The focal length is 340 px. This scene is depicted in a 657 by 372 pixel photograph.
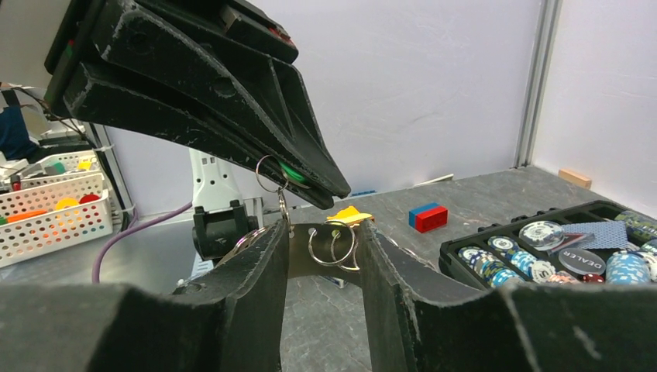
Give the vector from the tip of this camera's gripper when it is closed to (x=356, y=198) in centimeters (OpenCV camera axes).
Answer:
(7.1, 0.8, 62.8)

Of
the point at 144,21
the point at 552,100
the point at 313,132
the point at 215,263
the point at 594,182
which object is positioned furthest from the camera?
the point at 552,100

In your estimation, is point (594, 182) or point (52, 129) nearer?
point (594, 182)

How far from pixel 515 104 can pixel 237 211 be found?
0.78 meters

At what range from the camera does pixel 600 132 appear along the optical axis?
2.351 ft

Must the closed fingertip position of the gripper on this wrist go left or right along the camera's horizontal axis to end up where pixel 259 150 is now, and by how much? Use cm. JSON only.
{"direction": "left", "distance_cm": 3.0}

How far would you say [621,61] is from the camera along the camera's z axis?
2.136 feet

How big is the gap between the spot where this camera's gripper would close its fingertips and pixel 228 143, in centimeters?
5.6

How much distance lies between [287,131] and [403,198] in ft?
2.06

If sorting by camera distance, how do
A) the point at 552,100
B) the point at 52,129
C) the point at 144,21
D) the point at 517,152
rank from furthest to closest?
the point at 52,129 > the point at 517,152 > the point at 552,100 > the point at 144,21

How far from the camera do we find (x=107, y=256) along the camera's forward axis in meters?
0.64

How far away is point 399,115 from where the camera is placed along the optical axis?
0.81 meters

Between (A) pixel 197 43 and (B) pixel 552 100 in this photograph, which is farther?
(B) pixel 552 100

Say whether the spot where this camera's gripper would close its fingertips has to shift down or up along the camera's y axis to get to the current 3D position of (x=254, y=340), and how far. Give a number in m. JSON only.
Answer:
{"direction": "down", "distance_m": 0.018}

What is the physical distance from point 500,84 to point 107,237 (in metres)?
0.98

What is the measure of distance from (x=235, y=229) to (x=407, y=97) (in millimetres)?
541

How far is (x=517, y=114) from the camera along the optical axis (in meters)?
0.88

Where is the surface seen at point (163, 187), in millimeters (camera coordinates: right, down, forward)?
(-371, 0, 756)

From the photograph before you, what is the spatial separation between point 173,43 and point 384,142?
0.74 metres

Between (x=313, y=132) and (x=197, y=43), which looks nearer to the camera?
(x=197, y=43)

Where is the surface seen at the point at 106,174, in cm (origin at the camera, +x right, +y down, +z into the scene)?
(-45.9, -2.6, 69.3)

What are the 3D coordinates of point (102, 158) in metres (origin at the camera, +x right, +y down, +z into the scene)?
(-0.461, -0.059, 0.683)

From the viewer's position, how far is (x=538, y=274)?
42.4cm

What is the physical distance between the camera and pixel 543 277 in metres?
0.42

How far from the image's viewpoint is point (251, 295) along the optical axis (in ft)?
0.24

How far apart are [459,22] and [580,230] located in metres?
0.51

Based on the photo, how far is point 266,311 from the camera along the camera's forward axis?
0.09 m
